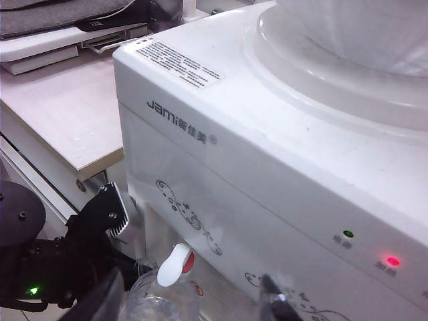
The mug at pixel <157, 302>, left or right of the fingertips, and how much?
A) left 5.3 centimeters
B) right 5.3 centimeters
A
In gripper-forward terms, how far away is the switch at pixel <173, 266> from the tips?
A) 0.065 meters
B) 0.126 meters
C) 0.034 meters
B
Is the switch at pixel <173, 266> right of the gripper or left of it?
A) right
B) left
B
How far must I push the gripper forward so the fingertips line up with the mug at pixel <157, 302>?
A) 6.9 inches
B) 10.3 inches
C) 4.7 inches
C
